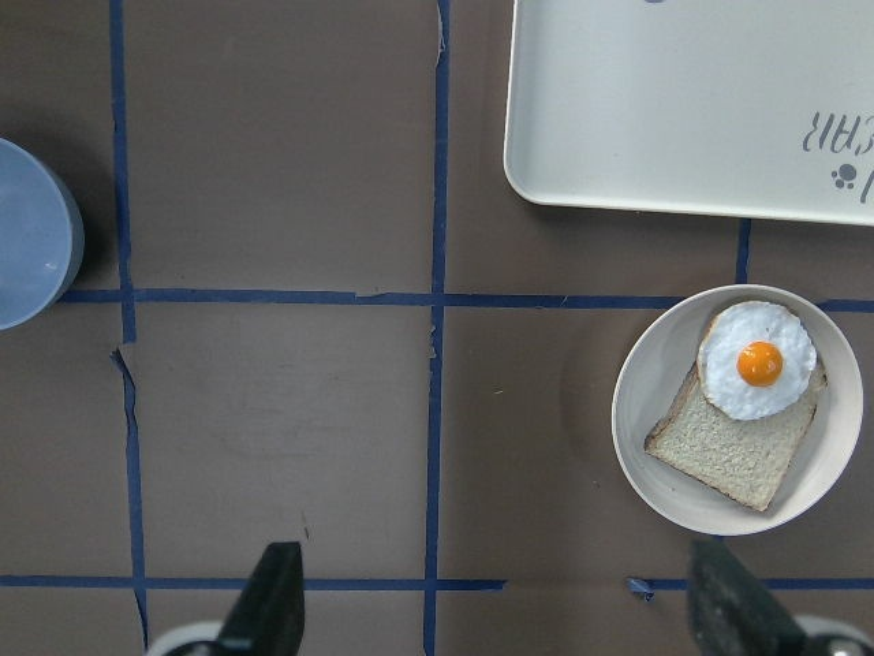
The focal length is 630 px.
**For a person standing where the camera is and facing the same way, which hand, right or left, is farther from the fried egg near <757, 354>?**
Left.

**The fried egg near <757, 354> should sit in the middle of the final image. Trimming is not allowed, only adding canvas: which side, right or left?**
Right.

